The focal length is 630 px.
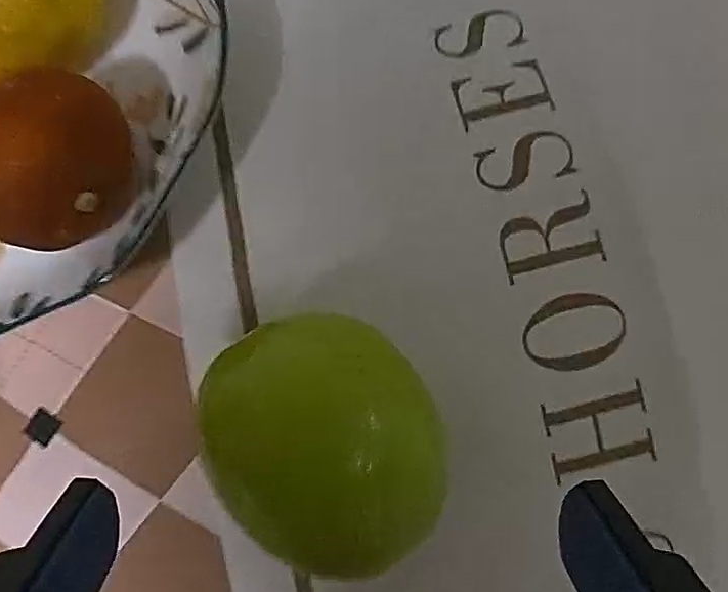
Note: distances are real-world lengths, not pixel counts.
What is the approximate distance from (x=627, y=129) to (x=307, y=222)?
0.096 m

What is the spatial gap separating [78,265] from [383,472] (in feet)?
0.372

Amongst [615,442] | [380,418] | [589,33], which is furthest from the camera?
[589,33]

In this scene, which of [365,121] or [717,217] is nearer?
[717,217]

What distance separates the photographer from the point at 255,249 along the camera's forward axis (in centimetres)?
18.3

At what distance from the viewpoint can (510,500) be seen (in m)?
0.155

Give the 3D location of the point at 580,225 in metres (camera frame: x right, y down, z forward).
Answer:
(0.059, -0.019, 0.164)

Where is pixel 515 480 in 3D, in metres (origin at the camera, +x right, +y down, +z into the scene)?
(0.039, 0.047, 0.155)

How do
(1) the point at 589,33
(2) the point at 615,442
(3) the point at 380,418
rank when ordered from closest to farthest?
(3) the point at 380,418 → (2) the point at 615,442 → (1) the point at 589,33

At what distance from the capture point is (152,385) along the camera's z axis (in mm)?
182

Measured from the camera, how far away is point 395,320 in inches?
6.69

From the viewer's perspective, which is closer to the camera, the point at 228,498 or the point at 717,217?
the point at 228,498

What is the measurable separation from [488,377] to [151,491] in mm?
105

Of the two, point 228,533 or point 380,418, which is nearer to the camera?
point 380,418

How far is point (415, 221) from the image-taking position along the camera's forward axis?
174mm

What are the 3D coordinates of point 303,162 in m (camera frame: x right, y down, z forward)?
(-0.018, -0.040, 0.184)

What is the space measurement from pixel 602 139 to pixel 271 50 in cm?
10.7

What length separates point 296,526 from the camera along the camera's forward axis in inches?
4.78

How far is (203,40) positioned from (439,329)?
4.35 inches

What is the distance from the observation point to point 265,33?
197mm

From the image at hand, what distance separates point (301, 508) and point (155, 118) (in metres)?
0.133

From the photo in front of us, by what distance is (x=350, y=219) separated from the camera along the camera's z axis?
0.178 metres

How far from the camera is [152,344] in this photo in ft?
0.606
